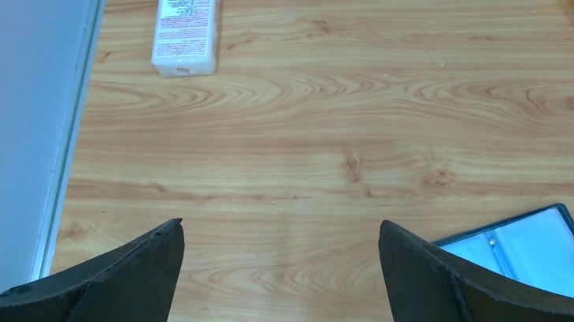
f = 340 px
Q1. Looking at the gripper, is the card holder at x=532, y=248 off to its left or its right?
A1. right

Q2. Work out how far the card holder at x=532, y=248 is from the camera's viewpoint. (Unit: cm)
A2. 31.5

